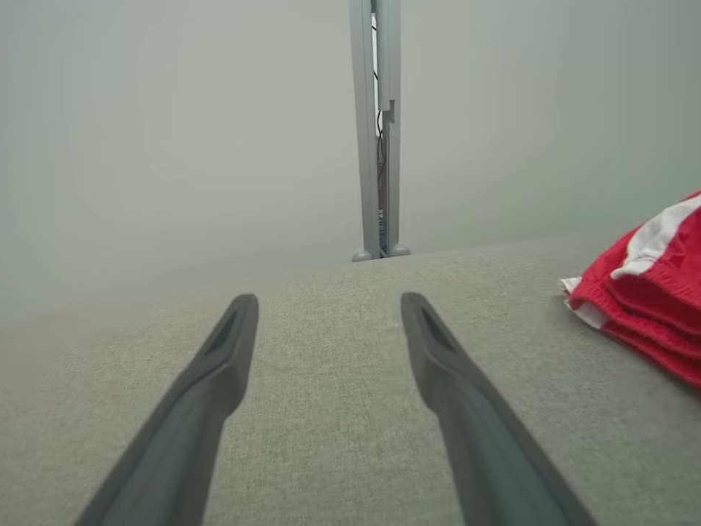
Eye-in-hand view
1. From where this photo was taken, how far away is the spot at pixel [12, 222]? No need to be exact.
approximately 59 cm
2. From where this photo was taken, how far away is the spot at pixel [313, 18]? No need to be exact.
approximately 53 cm
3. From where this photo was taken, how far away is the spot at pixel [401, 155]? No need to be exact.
approximately 64 cm
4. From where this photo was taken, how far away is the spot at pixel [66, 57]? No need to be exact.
approximately 50 cm
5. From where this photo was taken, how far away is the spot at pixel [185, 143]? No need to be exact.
approximately 58 cm
